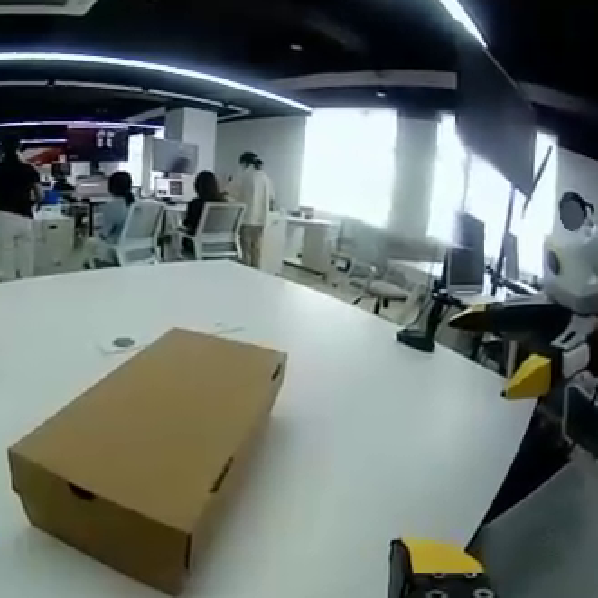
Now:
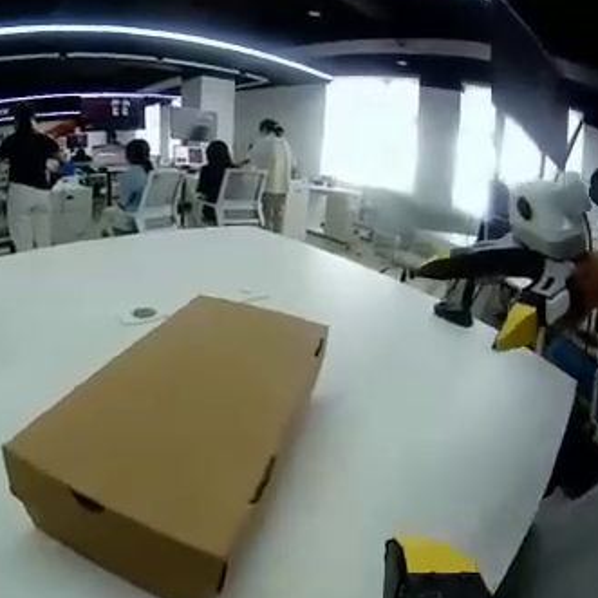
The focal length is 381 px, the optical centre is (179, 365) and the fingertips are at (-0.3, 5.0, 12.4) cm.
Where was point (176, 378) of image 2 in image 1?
[152, 398]
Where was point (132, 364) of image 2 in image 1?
[114, 386]
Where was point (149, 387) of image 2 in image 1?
[129, 405]
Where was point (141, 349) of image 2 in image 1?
[122, 374]
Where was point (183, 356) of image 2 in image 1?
[158, 380]
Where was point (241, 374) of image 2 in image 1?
[207, 395]
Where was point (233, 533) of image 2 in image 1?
[199, 516]
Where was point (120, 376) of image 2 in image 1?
[104, 396]
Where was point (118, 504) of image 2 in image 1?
[106, 492]
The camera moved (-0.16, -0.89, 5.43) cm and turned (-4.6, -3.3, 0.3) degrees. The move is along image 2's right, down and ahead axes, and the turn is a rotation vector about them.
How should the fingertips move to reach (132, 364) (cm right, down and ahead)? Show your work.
Same point in image 1: (114, 386)
Lens distortion: small
Corrected for the turn = (114, 386) rotated by (4.6, 3.3, -0.3) degrees = (136, 356)
Shift in y = 356 - 364 = -8 px, too small to triangulate
Estimated depth: about 31.0 cm
Right of the camera = (x - centre x) * depth / focal length = (132 - 179) * 31.0 / 381 = -3.8 cm
Down from the camera = (y - centre y) * depth / focal length = (364 - 365) * 31.0 / 381 = -0.1 cm
From the fingertips = (right, down, depth) - fingertips = (-3.8, -0.1, 31.0) - (-0.3, 5.0, 12.4) = (-3.5, -5.1, 18.6) cm
Between the fingers? no
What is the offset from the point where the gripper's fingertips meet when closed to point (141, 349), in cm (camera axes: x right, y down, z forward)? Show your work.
Same point in image 1: (122, 374)
Lens distortion: small
Corrected for the turn = (122, 374) rotated by (4.6, 3.3, -0.3) degrees = (144, 344)
Shift in y = 344 - 349 = -5 px, too small to triangulate
Estimated depth: about 33.0 cm
Right of the camera = (x - centre x) * depth / focal length = (141 - 179) * 33.0 / 381 = -3.3 cm
Down from the camera = (y - centre y) * depth / focal length = (349 - 365) * 33.0 / 381 = -1.4 cm
From the fingertips = (right, down, depth) - fingertips = (-3.3, -1.4, 33.0) - (-0.3, 5.0, 12.4) = (-3.0, -6.4, 20.6) cm
Between the fingers? no
